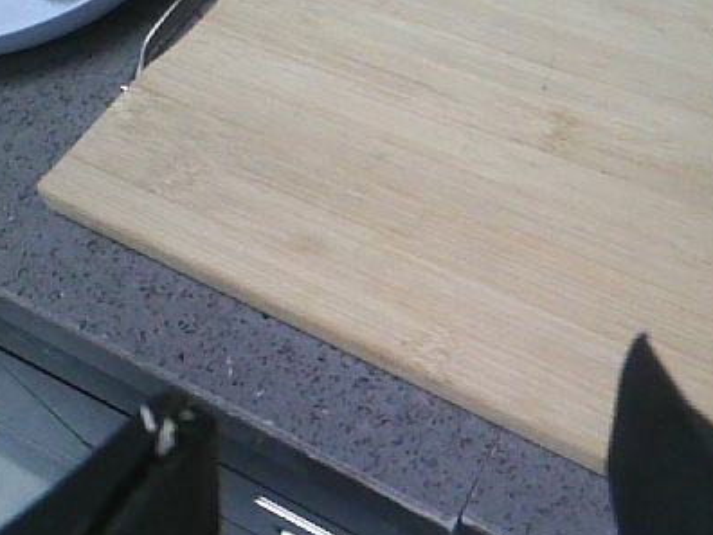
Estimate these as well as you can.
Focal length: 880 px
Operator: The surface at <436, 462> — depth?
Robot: 0.315 metres
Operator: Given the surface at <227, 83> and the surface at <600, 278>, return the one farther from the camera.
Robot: the surface at <227, 83>
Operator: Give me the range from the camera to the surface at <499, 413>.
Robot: 0.311 metres
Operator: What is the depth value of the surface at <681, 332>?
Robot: 0.312 metres
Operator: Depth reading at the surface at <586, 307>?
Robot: 0.321 metres
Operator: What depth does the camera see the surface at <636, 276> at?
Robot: 0.325 metres
